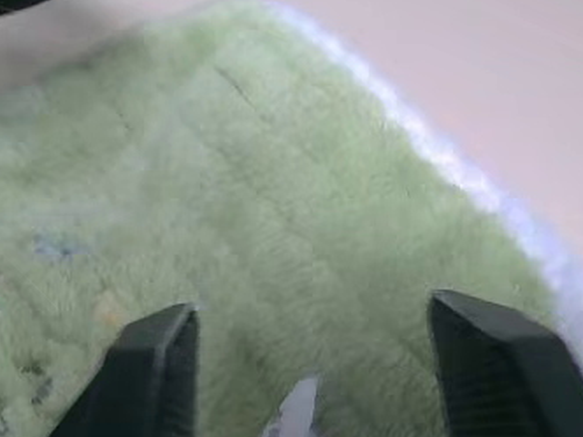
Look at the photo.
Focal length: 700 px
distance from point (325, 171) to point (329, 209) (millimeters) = 13
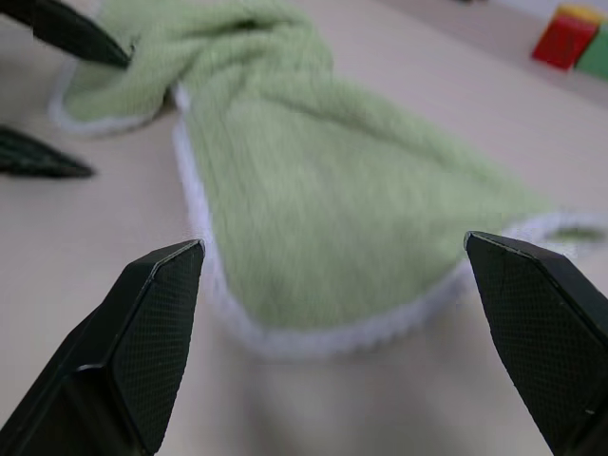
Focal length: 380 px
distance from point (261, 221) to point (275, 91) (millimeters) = 100
